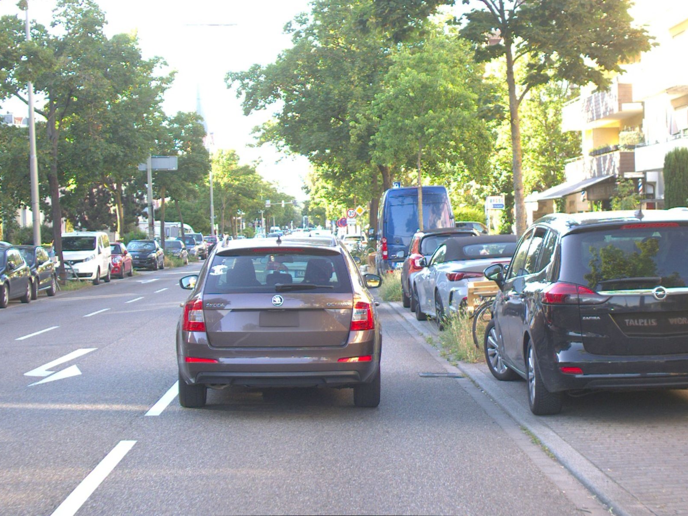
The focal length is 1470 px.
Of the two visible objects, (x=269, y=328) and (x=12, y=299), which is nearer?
(x=269, y=328)

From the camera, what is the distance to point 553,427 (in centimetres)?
1139

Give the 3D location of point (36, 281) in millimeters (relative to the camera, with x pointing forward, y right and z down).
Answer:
(36949, -7734, 591)

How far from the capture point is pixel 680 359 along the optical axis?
11126mm

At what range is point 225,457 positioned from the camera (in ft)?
32.3

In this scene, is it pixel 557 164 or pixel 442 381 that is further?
pixel 557 164

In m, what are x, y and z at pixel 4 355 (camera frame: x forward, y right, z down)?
(18.94, -4.38, 1.25)

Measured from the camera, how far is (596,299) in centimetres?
1123

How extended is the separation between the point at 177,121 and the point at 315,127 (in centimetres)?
1358

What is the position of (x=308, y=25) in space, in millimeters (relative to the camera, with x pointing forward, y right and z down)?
(51985, -1245, -8151)

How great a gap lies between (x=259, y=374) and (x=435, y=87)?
22985 mm

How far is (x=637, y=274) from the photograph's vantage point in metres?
11.3

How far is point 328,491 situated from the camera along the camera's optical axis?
28.4ft

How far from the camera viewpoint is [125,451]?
1023cm

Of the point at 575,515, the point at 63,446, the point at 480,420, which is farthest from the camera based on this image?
the point at 480,420

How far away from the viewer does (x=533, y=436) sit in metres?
11.1

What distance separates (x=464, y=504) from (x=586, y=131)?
224 ft

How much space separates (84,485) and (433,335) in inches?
534

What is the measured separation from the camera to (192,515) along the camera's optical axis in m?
7.88

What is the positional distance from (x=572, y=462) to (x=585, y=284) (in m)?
1.99

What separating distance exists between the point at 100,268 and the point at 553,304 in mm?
39763

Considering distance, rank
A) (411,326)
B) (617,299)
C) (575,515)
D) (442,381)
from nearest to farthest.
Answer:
(575,515), (617,299), (442,381), (411,326)

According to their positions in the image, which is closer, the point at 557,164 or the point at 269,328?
the point at 269,328
